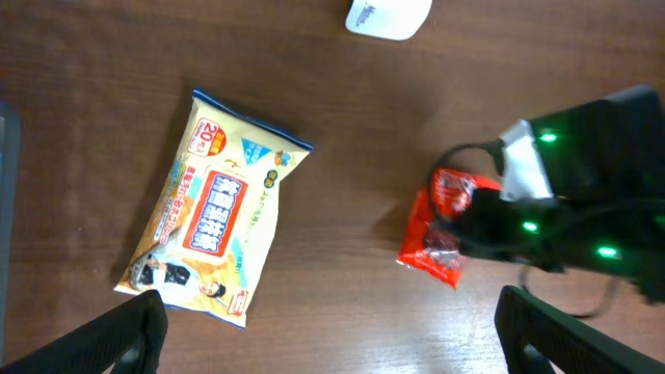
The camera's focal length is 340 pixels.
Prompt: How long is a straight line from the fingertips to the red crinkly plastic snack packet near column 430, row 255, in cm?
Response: 32.8 cm

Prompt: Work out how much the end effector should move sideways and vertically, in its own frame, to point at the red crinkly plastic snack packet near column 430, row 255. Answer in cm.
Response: right 11.5 cm, down 17.4 cm

